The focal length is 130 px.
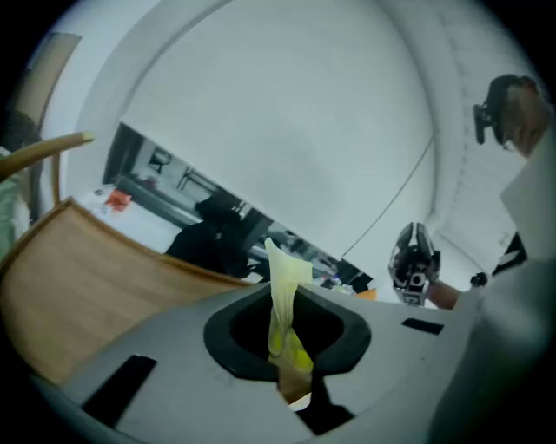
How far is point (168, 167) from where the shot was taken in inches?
41.41

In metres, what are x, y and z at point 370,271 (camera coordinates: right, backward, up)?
(1.378, -1.683, -0.789)

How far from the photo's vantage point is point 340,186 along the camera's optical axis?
2.373ft

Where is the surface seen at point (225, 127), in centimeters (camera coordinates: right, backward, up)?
(-20.9, -42.5, 35.8)

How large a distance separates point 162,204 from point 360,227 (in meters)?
1.402

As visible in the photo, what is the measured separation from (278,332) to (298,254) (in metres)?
1.594

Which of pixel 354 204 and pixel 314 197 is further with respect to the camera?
pixel 354 204

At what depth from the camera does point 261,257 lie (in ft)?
3.033

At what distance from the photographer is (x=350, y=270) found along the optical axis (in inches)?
67.20

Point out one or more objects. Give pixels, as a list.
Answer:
- cloth [283, 295]

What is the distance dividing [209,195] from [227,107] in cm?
95.8

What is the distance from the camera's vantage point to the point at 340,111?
0.501 metres

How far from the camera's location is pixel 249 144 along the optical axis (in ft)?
1.589

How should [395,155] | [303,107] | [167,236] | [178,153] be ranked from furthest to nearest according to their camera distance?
1. [395,155]
2. [167,236]
3. [303,107]
4. [178,153]

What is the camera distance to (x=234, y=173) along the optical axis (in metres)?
0.524

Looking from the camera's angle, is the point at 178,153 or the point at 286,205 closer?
the point at 178,153

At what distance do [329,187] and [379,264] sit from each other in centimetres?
181.5

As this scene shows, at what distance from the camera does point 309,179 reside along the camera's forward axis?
64.5 centimetres
